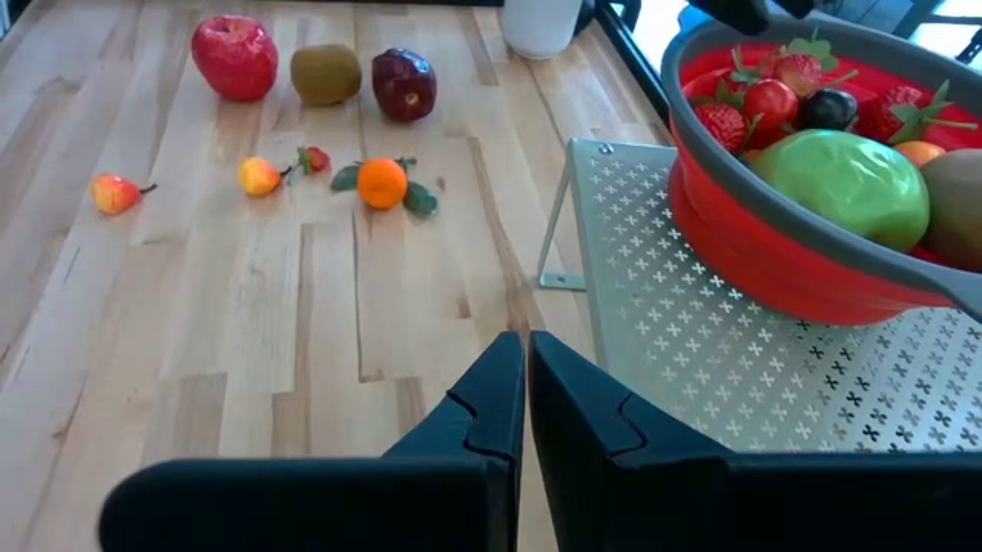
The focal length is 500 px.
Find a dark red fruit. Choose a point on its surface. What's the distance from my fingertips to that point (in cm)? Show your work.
Where the fingertips would meet: at (535, 360), depth ≈ 10.9 cm
Dark red fruit: at (404, 77), depth ≈ 48.6 cm
Ahead = object depth - fingertip depth = 48.6 - 10.9 = 37.7 cm
Right of the fingertips ≈ -9.1 cm
Down from the fingertips ≈ -21.2 cm
Distance = √(ahead² + right² + down²) = √(37.7² + (-9.1)² + (-21.2)²) = 44.2 cm
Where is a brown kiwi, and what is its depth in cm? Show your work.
Pixel: (326, 69)
Edge pixels: (292, 79), (359, 70)
Size in the image = √((359 - 292)² + (79 - 70)²) = 68 px
Physical size ≈ 6.5 cm
Distance from the camera = focal length · physical size / size in the image = 500 · 6.5 / 68 = 47.8 cm
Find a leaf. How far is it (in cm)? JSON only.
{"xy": [421, 200], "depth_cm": 45.1}
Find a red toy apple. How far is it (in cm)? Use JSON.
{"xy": [233, 48], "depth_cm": 47.5}
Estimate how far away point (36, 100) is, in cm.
48.3
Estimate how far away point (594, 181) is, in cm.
29.9
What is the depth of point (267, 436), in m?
0.32
